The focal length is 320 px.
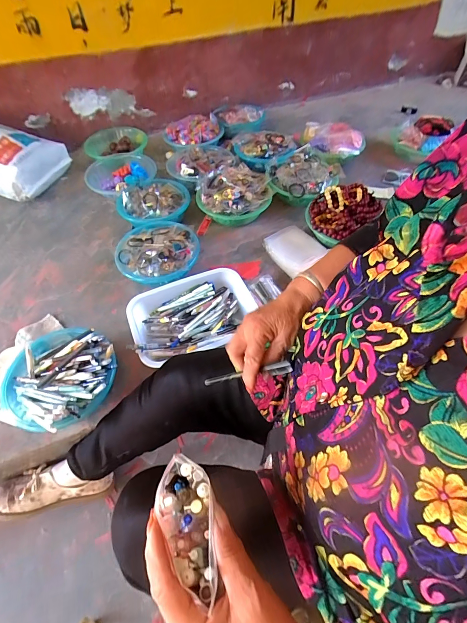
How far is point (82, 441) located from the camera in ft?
2.262

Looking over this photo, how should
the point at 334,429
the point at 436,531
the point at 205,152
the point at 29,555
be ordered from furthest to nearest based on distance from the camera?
the point at 205,152 → the point at 29,555 → the point at 334,429 → the point at 436,531

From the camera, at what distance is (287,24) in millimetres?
1329

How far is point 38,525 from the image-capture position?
730 mm

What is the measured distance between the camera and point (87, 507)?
2.391ft

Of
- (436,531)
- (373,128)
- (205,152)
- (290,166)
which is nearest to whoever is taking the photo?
(436,531)

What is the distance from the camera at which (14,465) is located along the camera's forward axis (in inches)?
26.61

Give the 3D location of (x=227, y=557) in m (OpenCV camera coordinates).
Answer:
(-0.005, 0.180, 0.232)

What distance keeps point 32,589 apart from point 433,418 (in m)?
0.881

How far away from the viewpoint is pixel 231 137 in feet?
4.199

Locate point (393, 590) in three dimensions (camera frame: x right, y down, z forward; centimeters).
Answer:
(9.9, 17.3, 19.8)

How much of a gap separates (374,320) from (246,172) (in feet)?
3.022

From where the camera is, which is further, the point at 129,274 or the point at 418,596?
the point at 129,274

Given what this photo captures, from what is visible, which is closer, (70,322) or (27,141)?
(70,322)

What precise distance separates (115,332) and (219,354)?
1.284 ft

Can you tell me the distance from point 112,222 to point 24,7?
0.833 m

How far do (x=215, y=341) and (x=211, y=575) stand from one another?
0.496m

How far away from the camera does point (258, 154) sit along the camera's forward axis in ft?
3.839

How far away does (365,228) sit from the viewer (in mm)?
434

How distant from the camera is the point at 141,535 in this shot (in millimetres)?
390

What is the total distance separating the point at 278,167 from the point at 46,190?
86.2 cm

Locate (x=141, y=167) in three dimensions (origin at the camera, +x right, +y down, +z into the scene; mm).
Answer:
(-344, -541, 1196)

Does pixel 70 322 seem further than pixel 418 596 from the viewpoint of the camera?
Yes
